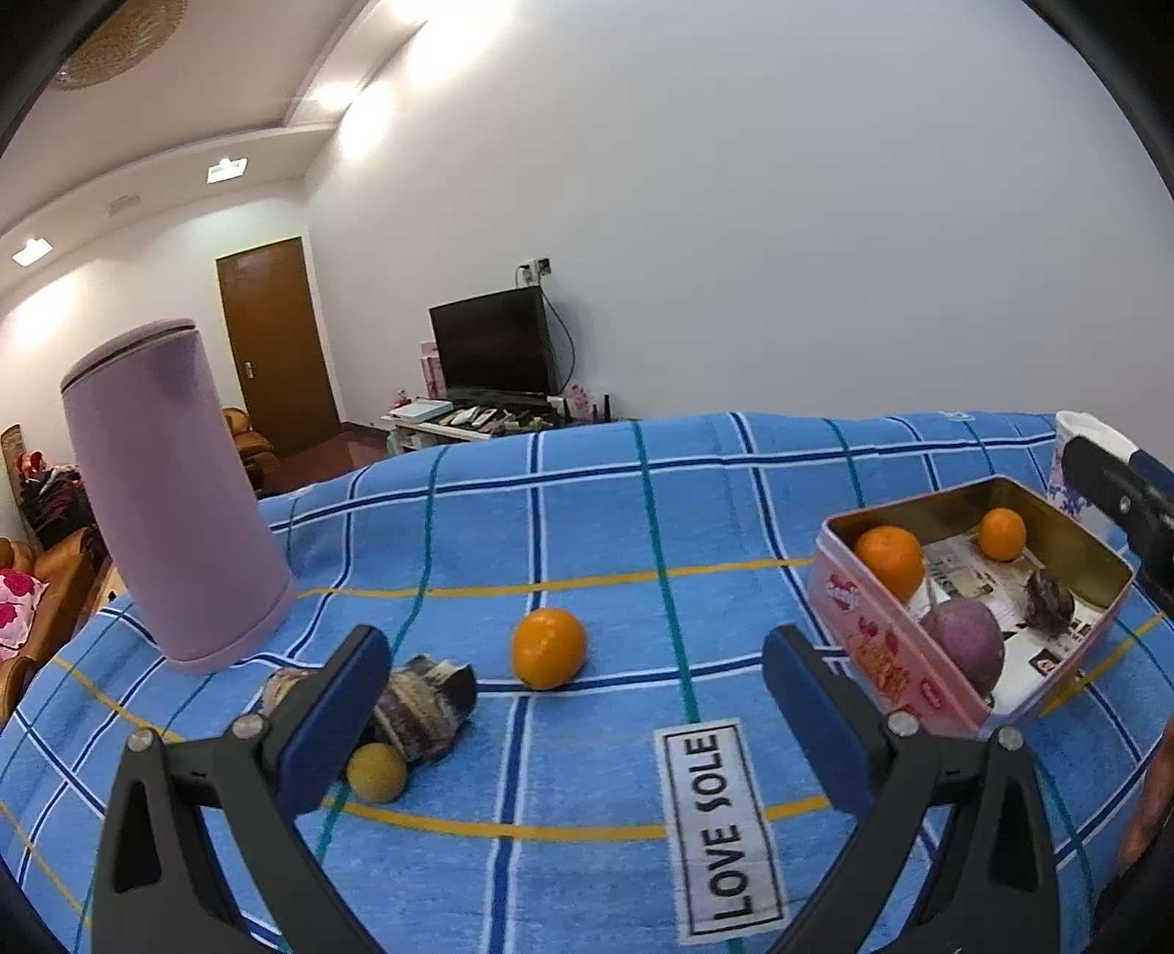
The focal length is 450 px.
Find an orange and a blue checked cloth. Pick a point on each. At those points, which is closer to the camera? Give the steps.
Orange: at (549, 648), depth ≈ 19.7 cm
Blue checked cloth: at (588, 529), depth ≈ 29.4 cm
Compare the depths: 19.7 < 29.4
Closer to the camera: orange
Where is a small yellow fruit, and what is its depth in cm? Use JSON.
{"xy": [376, 771], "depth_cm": 14.5}
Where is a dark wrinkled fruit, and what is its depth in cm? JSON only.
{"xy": [423, 701], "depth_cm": 16.6}
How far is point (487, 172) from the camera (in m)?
1.57
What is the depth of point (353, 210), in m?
2.47
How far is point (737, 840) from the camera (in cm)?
11.8
